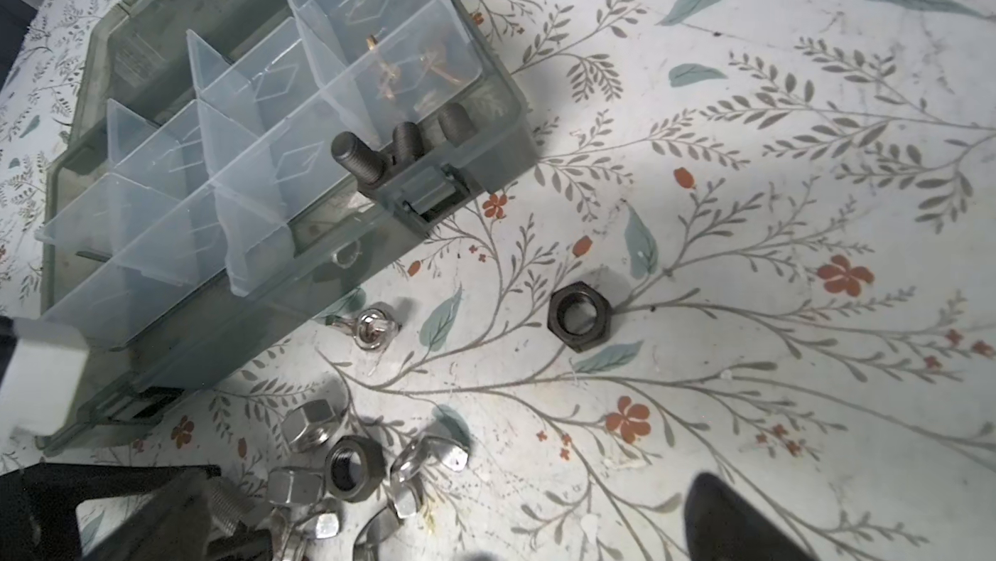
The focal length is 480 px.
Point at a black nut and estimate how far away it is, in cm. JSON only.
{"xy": [580, 308], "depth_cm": 20.4}
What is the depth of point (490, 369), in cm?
21.4
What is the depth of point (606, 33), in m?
0.24
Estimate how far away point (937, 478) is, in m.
0.14
